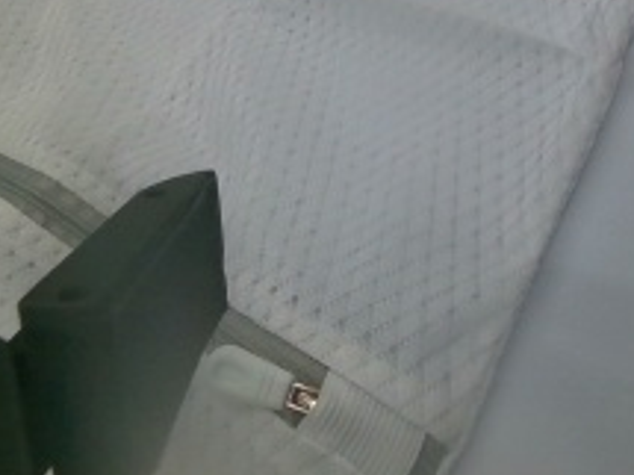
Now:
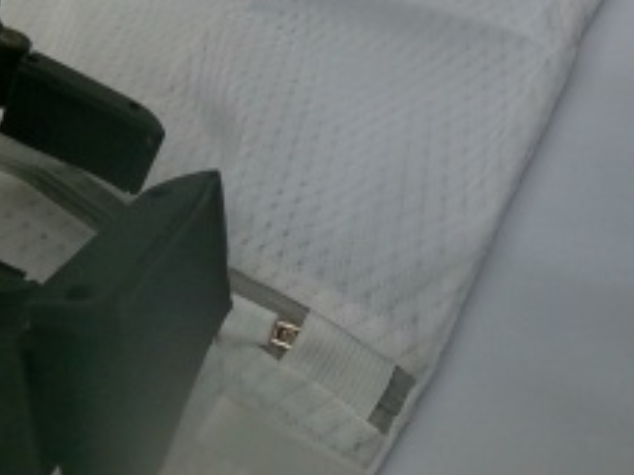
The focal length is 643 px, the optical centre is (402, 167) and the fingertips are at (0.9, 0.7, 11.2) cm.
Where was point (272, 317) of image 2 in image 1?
[287, 377]
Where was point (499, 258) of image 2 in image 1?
[541, 306]
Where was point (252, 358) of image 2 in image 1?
[264, 424]
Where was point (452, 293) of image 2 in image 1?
[488, 346]
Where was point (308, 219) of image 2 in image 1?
[325, 257]
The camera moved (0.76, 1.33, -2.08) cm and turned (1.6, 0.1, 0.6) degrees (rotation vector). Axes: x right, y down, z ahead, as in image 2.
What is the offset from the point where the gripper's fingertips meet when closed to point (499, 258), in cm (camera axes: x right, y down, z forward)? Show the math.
In image 1: (541, 306)
Lens distortion: small
Without the rotation = (541, 306) rotated by (-1.6, -0.1, -0.6) degrees = (542, 323)
Parallax in y = 323 - 258 = 65 px
Pixels from centre = 323 - 167 = 156 px
Depth = (focal length * move down - pixels from centre * move ahead) / parallax = (643 * 1.33 - 156 * (-2.08)) / 65 = (855.19 - (-324.48)) / 65 = 1179.67 / 65 = 18.1 cm
Right of the camera = (x - centre x) * depth / focal length = (499 - 402) * 18.1 / 643 = 2.7 cm
Down from the camera = (y - centre y) * depth / focal length = (258 - 167) * 18.1 / 643 = 2.6 cm
From the fingertips = (right, down, depth) - fingertips = (2.7, 2.6, 18.1) - (0.9, 0.7, 11.2) = (1.8, 1.9, 6.9) cm
Would closing now pinch that exact spot? no
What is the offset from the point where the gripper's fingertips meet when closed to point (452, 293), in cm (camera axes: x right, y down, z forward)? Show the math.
In image 1: (488, 346)
Lens distortion: small
Without the rotation = (488, 346) rotated by (-1.6, -0.1, -0.6) degrees = (490, 365)
Parallax in y = 365 - 293 = 72 px
Pixels from centre = 365 - 167 = 198 px
Depth = (focal length * move down - pixels from centre * move ahead) / parallax = (643 * 1.33 - 198 * (-2.08)) / 72 = (855.19 - (-411.84)) / 72 = 1267.03 / 72 = 17.6 cm
Right of the camera = (x - centre x) * depth / focal length = (452 - 402) * 17.6 / 643 = 1.4 cm
Down from the camera = (y - centre y) * depth / focal length = (293 - 167) * 17.6 / 643 = 3.4 cm
From the fingertips = (right, down, depth) - fingertips = (1.4, 3.4, 17.6) - (0.9, 0.7, 11.2) = (0.5, 2.7, 6.4) cm
Would closing now pinch that exact spot? no
